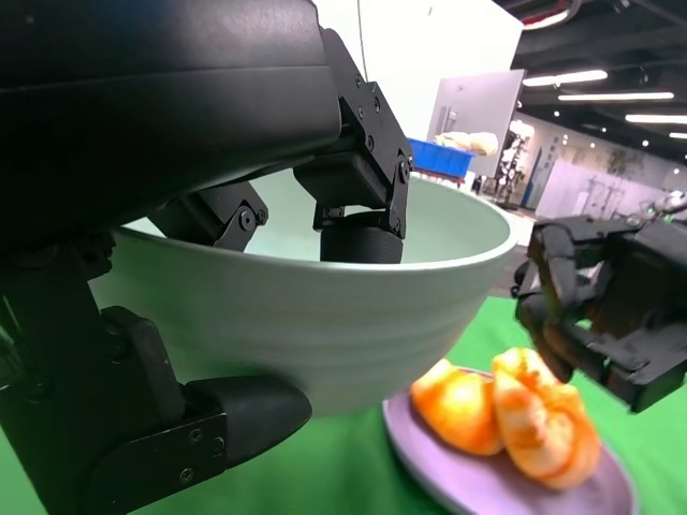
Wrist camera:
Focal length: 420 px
Input: Give me the depth of the bread near (x=506, y=413). (in metres)
Output: 0.32 m.
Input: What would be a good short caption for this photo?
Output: Robot hand gripping a bowl
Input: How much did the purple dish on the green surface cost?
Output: Can't tell from the photo
Input: Give an estimate of the distance between the point at (x=581, y=379) and the bread near (x=506, y=413). (in metres)
Output: 0.29 m.
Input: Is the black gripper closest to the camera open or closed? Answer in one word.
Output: Closed
Input: How far is it from the point at (x=552, y=208) over to the point at (x=558, y=168) in metres?
Output: 0.51 m.
